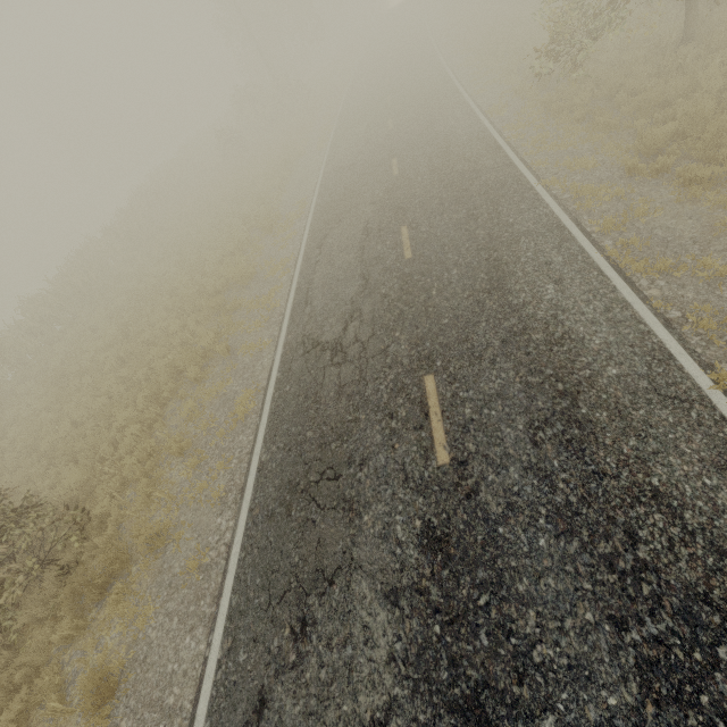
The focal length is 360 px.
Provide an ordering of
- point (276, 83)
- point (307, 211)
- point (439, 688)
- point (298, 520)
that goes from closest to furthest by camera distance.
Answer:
point (439, 688) → point (298, 520) → point (307, 211) → point (276, 83)

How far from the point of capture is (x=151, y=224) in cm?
2412

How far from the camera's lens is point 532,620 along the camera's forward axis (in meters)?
3.92

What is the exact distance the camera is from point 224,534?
6.44 meters

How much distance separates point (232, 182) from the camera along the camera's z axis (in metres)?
23.7

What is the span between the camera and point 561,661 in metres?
3.63

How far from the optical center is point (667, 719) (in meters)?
3.17

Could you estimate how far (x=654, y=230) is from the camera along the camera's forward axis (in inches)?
285

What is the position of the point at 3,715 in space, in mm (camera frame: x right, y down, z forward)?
(-5490, 5369, 5551)

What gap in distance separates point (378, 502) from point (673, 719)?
11.5 feet

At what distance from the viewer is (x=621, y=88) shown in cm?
1130

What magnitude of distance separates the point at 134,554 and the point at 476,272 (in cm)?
902

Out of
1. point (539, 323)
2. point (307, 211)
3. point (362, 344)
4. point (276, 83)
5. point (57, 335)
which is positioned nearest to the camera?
point (539, 323)

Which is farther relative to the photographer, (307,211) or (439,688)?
(307,211)

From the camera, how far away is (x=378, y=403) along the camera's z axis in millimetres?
6695

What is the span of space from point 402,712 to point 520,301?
21.0ft

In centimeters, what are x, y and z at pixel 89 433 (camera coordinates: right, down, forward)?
(-773, 197, 1024)

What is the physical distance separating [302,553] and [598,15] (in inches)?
615

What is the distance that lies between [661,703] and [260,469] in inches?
235

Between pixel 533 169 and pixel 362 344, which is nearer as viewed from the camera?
pixel 362 344

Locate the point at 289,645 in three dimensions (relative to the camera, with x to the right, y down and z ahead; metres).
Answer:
(-0.96, 3.66, 4.71)

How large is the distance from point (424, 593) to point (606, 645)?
1.87 metres

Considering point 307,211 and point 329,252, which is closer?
point 329,252
